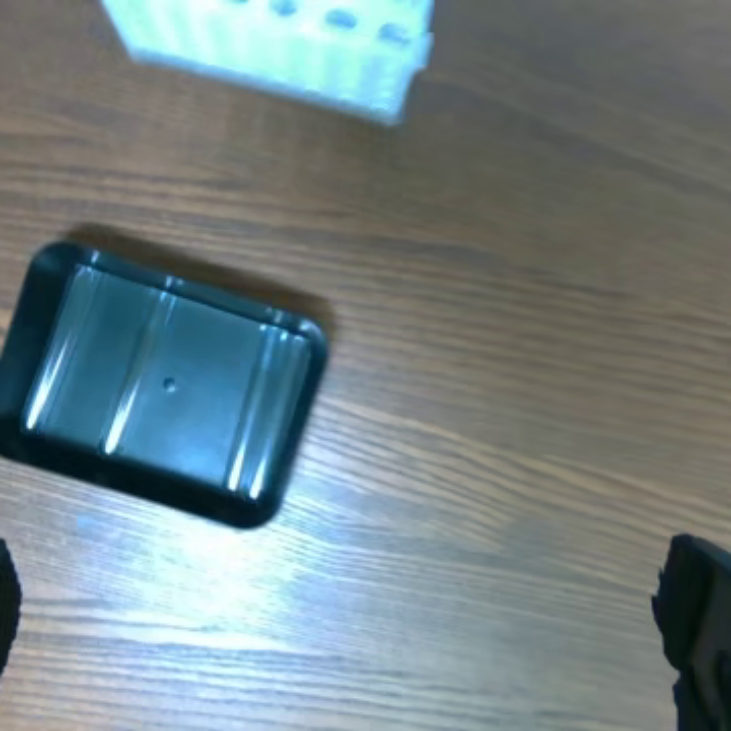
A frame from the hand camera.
Move the jaws to point at the white perforated plastic rack at pixel (325,51): how far each way? Give it in cm.
=> 1.2 centimeters left and 5.5 centimeters up, roughly.
Guess how far the white perforated plastic rack at pixel (325,51) is from the lens. Give it in cm.
=> 38.0 centimeters from the camera.
Which way to the black tray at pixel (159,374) from the tool tip, left or right?
=> For the black tray, it's left.
How far should I advance the hand so its fingertips are level with the black tray? Give it in cm.
=> About 30.0 centimeters.
